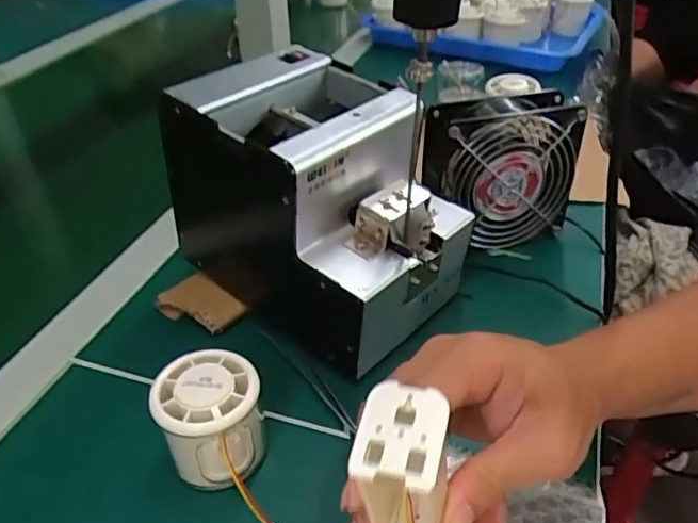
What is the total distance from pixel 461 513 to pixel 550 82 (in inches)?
31.63

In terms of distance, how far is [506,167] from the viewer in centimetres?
47.8

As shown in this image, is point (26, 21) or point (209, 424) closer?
point (209, 424)

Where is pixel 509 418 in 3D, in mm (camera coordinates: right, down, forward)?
(68, 66, 255)

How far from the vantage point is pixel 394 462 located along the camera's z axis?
180mm

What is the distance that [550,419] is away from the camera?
0.852 feet

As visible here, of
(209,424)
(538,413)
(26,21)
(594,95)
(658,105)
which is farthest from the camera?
(26,21)

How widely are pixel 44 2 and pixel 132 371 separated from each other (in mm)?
1008

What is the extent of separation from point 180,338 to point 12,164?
0.622 m

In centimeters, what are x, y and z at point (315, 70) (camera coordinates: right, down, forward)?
(-2.3, -13.5, 43.4)

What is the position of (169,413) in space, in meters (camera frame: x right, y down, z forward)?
(-0.093, 0.080, 0.317)

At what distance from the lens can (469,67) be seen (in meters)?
0.749

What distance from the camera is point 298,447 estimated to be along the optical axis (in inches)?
14.63

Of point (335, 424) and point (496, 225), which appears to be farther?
point (496, 225)

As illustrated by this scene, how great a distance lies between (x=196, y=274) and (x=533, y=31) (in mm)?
801

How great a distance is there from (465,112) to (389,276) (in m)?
0.174

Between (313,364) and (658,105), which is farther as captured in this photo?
(658,105)

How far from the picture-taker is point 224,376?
33.2 cm

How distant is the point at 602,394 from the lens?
0.935ft

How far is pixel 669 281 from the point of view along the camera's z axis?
0.703 m

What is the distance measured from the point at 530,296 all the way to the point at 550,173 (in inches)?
4.33

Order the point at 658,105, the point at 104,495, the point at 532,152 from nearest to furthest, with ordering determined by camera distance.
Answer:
the point at 104,495 < the point at 532,152 < the point at 658,105

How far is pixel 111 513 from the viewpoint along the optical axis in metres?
0.360
